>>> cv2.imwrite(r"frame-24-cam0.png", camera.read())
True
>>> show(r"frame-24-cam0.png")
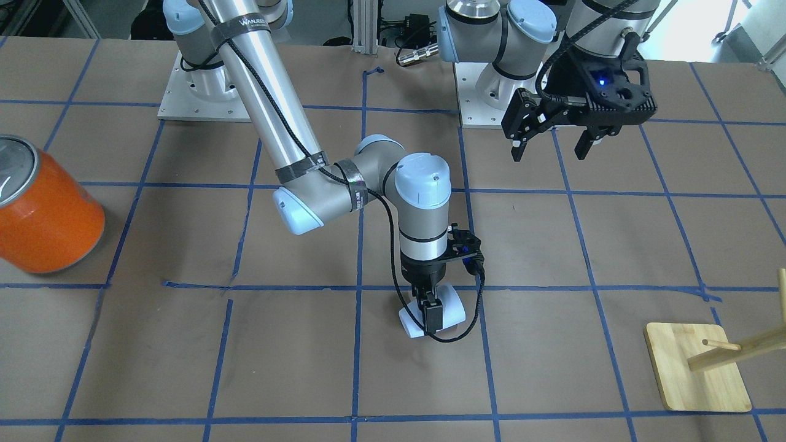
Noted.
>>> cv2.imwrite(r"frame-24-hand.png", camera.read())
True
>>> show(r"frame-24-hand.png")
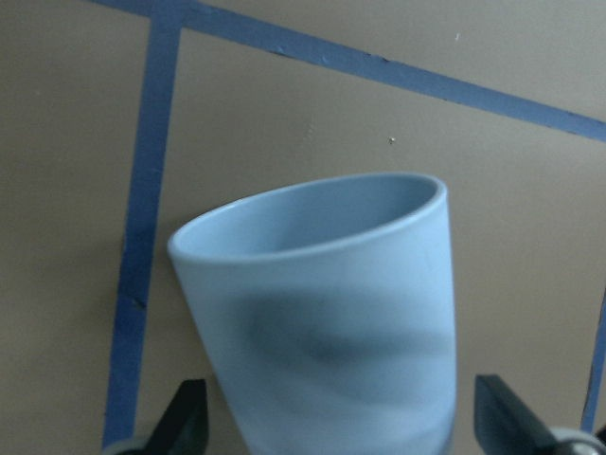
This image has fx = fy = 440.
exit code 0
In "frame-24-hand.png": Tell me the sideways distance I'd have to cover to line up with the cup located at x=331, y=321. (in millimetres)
left: 4
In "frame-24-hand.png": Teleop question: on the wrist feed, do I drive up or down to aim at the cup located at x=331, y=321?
up
